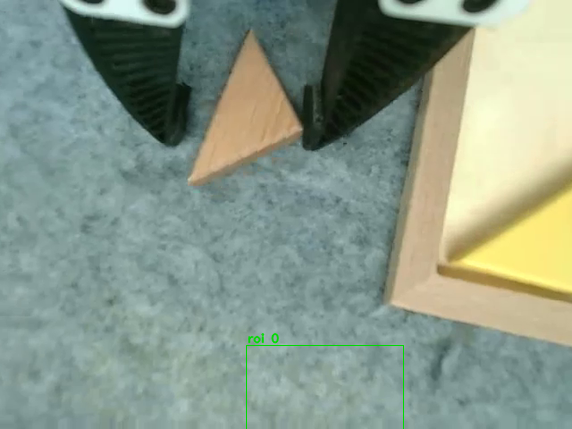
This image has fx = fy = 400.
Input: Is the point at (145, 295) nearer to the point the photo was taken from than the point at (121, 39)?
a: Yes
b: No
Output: b
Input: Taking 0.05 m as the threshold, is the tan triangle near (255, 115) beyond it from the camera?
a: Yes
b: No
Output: a
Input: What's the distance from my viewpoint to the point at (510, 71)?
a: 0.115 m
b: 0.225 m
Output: a
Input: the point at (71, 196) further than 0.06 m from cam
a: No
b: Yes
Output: b
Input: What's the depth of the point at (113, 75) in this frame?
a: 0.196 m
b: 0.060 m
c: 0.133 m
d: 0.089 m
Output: d
